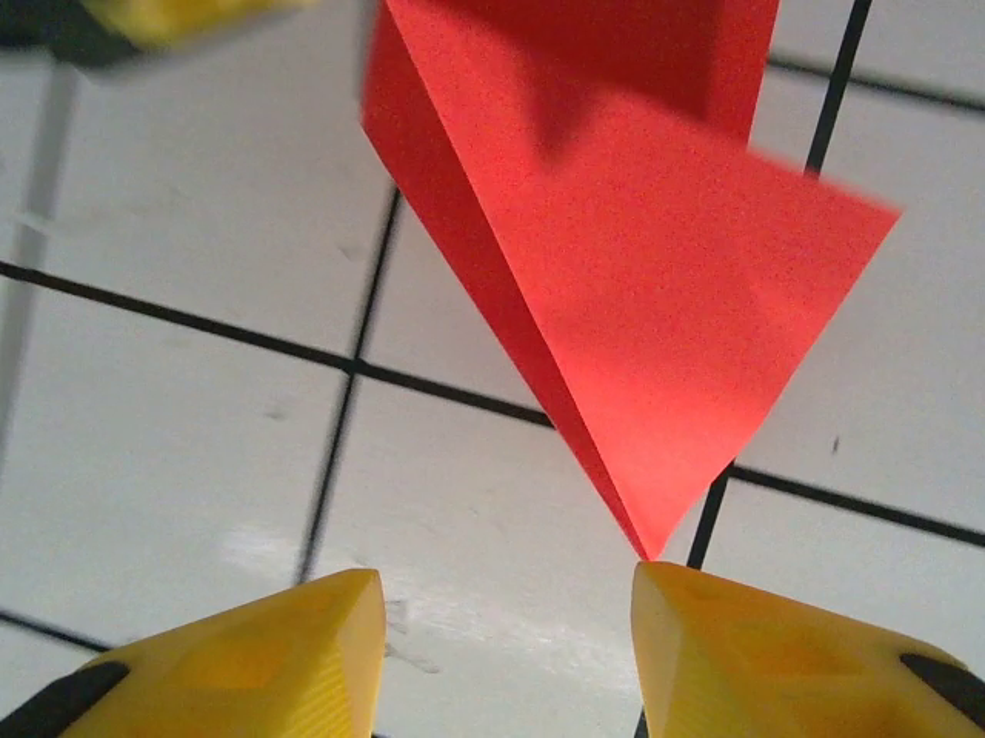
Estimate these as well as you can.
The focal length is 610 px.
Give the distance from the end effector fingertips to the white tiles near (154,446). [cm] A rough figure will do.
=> 12
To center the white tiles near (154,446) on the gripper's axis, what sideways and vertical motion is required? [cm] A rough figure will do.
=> left 10 / down 2
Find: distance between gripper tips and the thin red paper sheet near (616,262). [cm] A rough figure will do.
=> 7
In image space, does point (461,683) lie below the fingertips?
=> yes
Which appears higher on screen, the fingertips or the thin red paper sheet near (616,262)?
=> the thin red paper sheet near (616,262)
